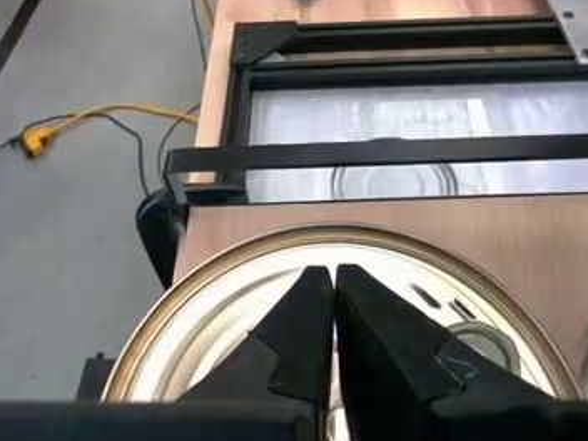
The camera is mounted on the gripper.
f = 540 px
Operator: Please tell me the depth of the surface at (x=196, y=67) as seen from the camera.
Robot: 69.8 in
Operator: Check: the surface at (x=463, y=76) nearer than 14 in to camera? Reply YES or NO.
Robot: NO
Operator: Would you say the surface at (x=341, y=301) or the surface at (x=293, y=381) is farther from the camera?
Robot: the surface at (x=341, y=301)
